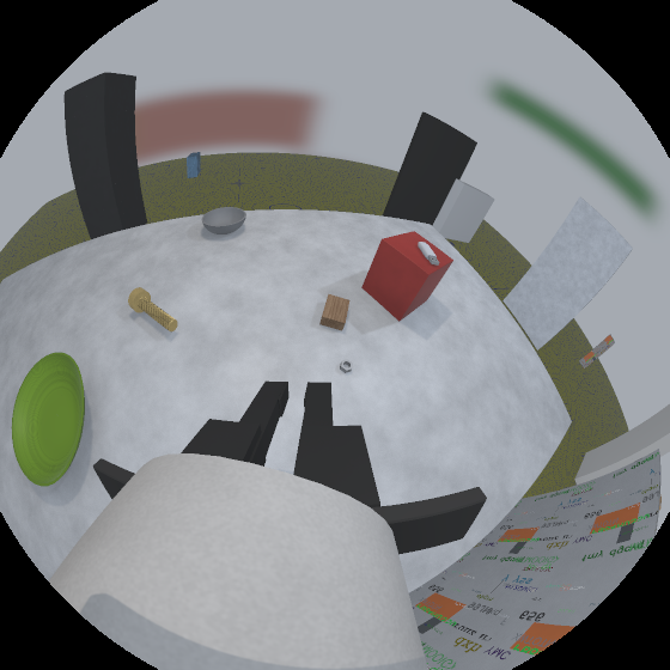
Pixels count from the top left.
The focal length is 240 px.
### Depth reading at the block @ (335, 312)?
11.4 in

### What's the z-distance of the bowl @ (224, 218) from the camera?
15.1 in

### How much distance separates the camera from the plug @ (428, 253)?
10.9 in

### Can you tell how far the box @ (403, 274) is from the camera?
11.3 in

### what is distance between the box @ (403, 274) and the block @ (335, 312)
4.0 in

### Please report the distance between the lens and pixel (361, 267).
15.3 in

### Could you check which is nearer to the camera, pixel (238, 217) or pixel (141, 335)?
Pixel (141, 335)

### Give me the range from the camera to the bolt @ (141, 302).
8.7 in

